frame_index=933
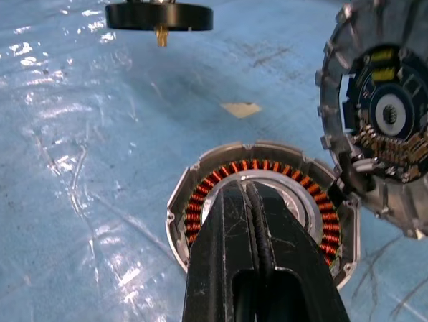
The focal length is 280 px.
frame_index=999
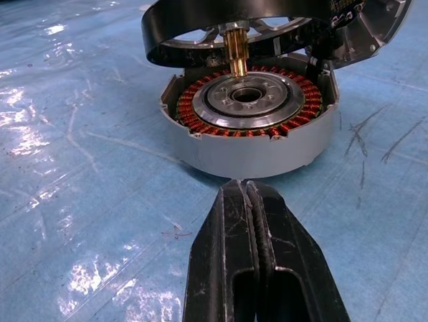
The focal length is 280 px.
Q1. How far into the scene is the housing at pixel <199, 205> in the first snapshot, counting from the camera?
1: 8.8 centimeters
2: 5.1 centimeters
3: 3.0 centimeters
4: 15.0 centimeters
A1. 4

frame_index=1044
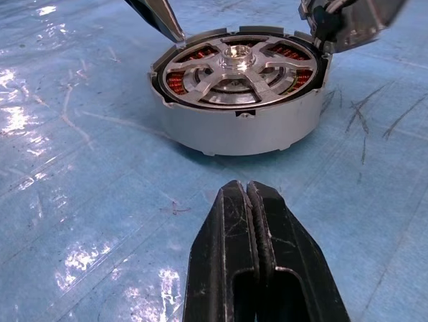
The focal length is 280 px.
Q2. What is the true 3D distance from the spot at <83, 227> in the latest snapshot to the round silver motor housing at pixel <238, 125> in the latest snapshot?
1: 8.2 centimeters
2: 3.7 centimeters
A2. 1

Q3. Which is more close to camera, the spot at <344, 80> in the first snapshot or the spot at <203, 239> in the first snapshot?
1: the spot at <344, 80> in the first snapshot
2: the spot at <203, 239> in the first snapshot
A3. 2

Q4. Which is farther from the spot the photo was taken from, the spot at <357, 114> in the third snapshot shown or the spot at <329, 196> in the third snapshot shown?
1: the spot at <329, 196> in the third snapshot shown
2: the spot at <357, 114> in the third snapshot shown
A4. 2

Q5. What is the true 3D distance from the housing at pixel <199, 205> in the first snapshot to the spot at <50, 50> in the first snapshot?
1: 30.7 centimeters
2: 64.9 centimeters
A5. 1

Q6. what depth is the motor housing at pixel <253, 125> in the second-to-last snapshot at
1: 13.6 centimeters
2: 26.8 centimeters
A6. 1

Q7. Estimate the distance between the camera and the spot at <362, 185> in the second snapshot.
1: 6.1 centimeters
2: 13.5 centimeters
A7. 2

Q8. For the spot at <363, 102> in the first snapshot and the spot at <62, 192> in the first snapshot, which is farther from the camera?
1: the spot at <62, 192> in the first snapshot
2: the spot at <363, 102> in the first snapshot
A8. 1

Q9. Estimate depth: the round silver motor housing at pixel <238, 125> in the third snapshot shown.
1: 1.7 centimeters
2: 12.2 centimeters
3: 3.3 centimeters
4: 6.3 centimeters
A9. 2

